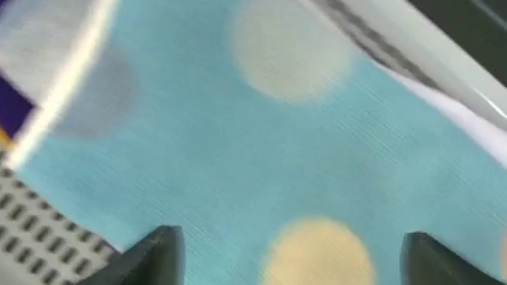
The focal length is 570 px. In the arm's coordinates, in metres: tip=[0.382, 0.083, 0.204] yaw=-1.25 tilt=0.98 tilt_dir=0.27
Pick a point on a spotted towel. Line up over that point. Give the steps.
Spotted towel: at (318, 218)
Going straight down, the gripper lands at: (279, 244)
Gap right in the image ~ 0.014 m
Gap up in the image ~ 0.009 m
Image right, in the arm's axes = (cos(yaw), sin(yaw)) = (cos(-1.25), sin(-1.25)) = (0.315, -0.949)
Image up, in the arm's axes = (-sin(yaw), cos(yaw)) = (0.949, 0.315)
Move = gap right * image right + gap up * image up = 0.014 * (0.315, -0.949) + 0.009 * (0.949, 0.315) = (0.013, -0.010) m
New position = tip + move = (0.382, 0.083) + (0.013, -0.010) = (0.395, 0.073) m
Length of the move = sqrt(0.013**2 + (-0.010)**2) = 0.016 m
Lined up before the move (within 0.02 m)? 0.016 < 0.02, so yes
